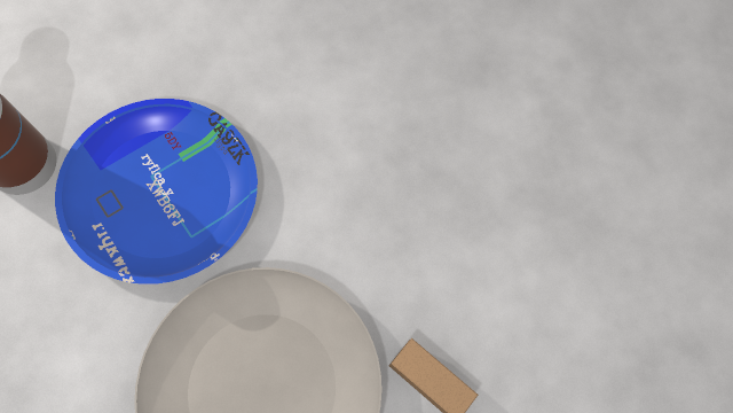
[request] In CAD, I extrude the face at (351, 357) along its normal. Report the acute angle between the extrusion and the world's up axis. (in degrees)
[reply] 24
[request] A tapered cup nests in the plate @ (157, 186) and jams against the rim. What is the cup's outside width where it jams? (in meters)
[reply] 0.13
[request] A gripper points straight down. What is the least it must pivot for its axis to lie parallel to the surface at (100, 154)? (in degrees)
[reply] 62
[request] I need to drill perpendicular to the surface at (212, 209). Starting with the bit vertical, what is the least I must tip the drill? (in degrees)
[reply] 0
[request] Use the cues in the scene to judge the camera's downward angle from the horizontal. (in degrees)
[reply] 71
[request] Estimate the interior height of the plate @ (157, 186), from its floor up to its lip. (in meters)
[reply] 0.01
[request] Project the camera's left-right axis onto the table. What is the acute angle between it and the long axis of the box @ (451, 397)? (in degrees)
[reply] 40
